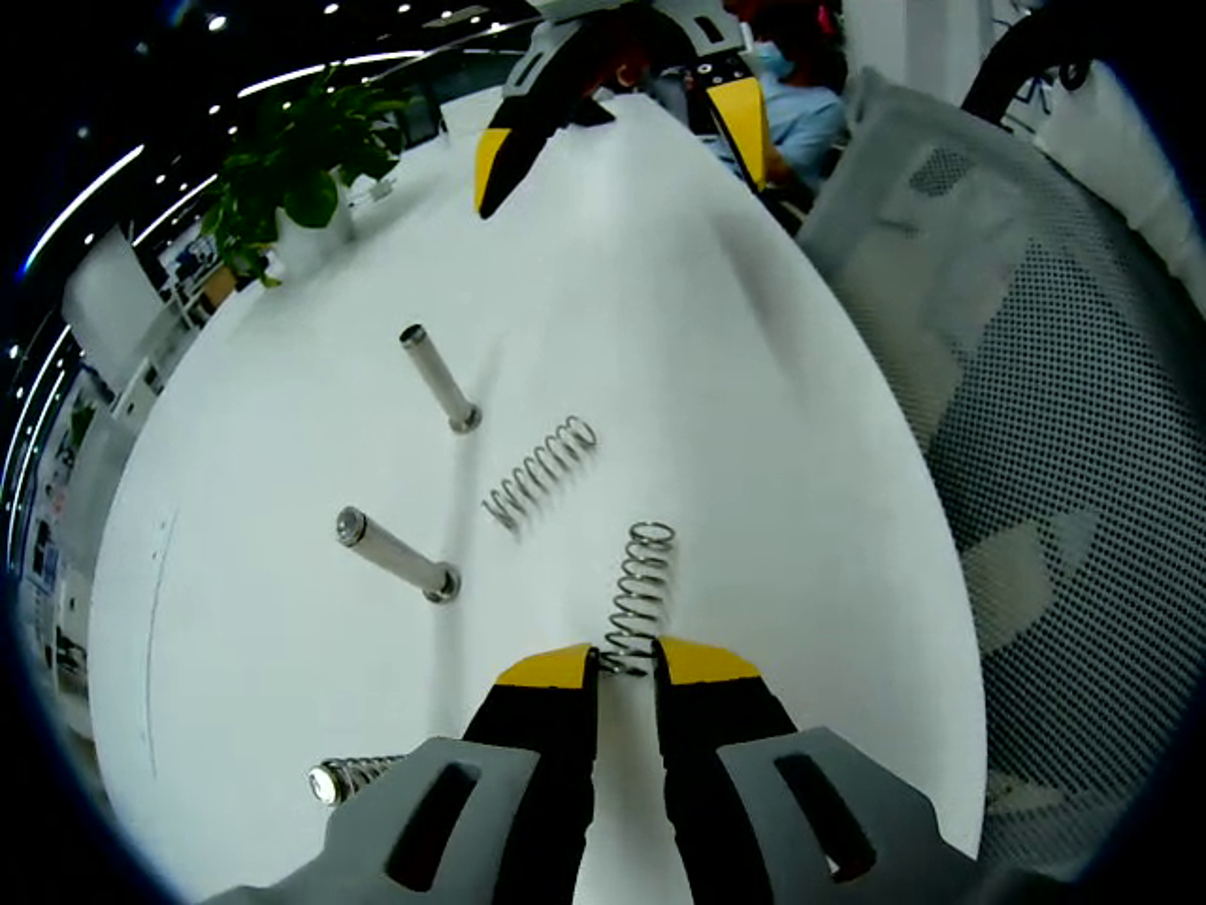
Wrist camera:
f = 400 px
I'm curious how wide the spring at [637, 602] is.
roughly 1.7 cm

